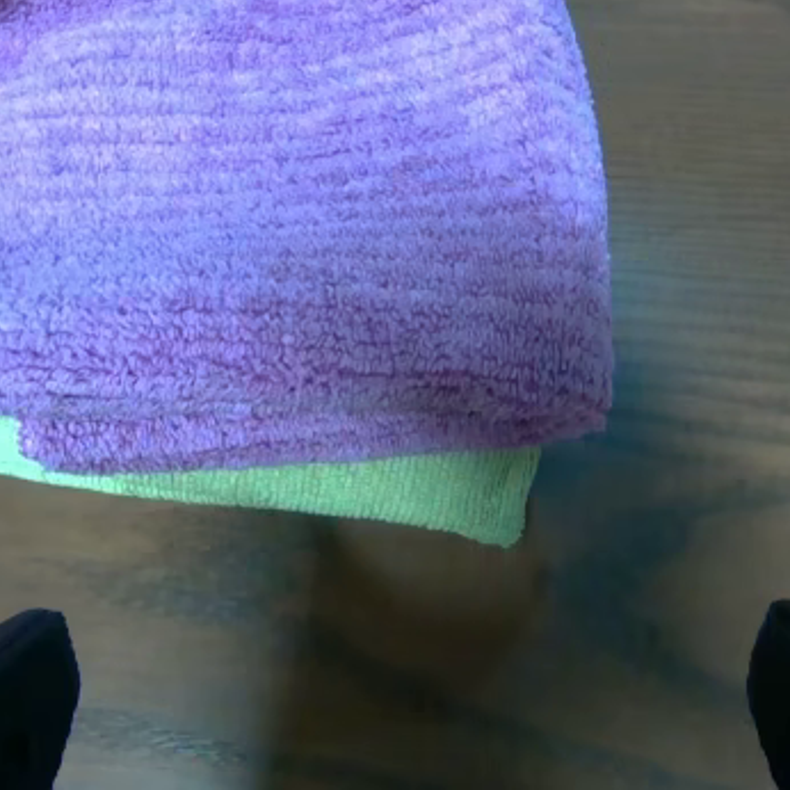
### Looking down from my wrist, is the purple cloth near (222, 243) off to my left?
yes

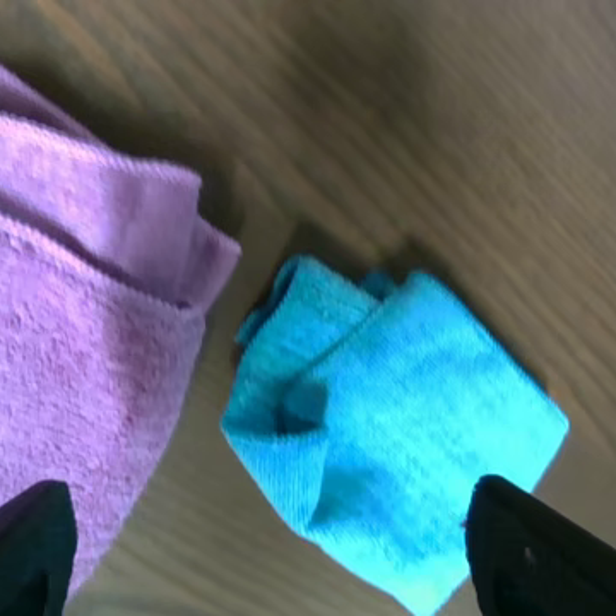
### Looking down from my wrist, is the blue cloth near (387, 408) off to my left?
no

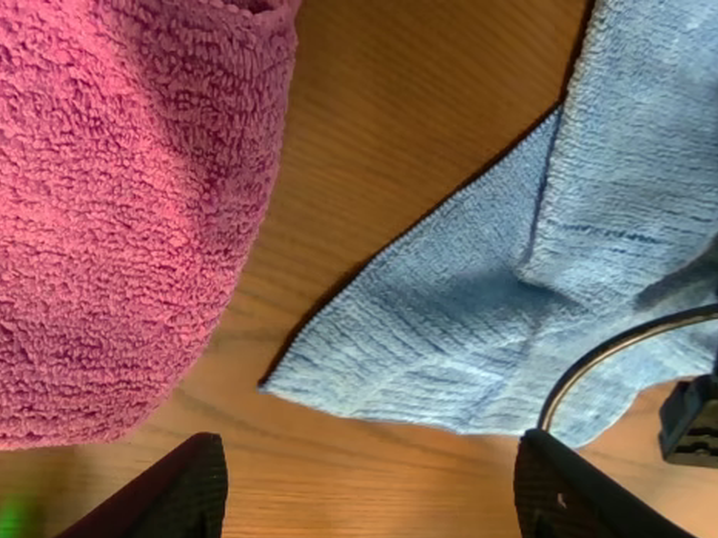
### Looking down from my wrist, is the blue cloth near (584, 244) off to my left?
no

